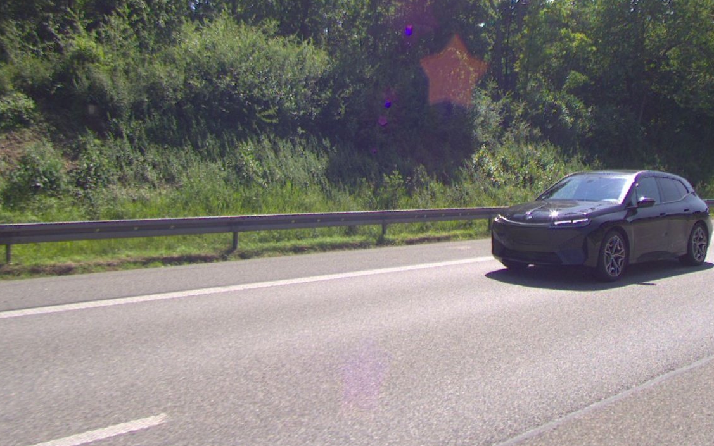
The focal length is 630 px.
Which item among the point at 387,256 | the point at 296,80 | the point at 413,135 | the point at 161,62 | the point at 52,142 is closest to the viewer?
the point at 387,256

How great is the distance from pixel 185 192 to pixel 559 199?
9.62 metres

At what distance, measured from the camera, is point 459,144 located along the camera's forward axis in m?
26.5

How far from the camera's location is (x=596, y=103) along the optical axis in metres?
38.7

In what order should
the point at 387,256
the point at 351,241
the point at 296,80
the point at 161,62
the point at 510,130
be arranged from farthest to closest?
the point at 510,130 → the point at 296,80 → the point at 161,62 → the point at 351,241 → the point at 387,256

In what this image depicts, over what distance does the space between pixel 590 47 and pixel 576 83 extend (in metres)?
2.72

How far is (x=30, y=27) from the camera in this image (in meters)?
26.8

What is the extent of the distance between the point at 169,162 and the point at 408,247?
747 centimetres

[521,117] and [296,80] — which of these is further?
[521,117]

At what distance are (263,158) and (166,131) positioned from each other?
2.87 meters

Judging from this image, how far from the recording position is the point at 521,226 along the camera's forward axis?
400 inches

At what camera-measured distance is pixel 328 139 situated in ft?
71.8

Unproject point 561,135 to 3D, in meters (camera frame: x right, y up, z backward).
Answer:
(10.58, 4.35, -32.28)

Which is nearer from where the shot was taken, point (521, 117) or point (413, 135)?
point (413, 135)

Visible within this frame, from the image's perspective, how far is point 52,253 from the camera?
42.0 ft

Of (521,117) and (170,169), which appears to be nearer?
(170,169)

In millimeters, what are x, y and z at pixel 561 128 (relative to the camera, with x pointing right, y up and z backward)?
(10418, 4666, -31660)

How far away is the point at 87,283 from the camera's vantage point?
9.06 meters

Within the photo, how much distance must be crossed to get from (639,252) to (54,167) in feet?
41.6

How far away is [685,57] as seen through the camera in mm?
36107

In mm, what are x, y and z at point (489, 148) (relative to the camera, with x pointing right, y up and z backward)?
(5772, 3116, -27224)

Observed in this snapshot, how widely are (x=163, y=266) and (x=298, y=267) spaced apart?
2.26m

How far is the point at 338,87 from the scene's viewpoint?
22.6 metres
